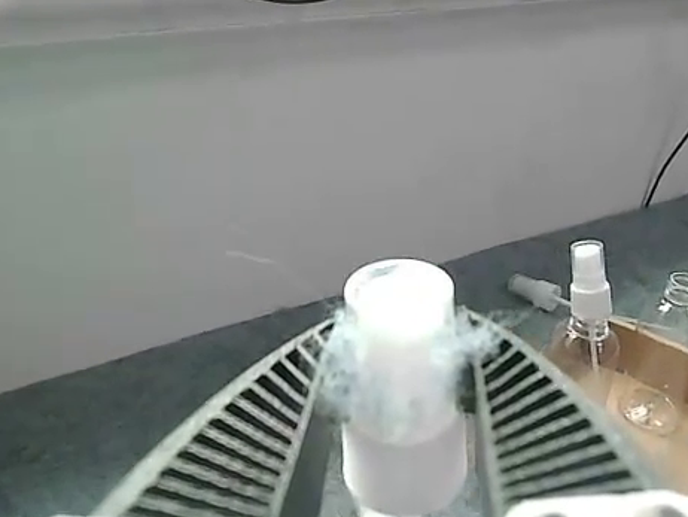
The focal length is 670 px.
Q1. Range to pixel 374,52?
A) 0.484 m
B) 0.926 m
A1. A

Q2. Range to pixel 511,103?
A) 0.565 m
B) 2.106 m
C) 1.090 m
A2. A

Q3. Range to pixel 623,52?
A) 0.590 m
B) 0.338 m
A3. A

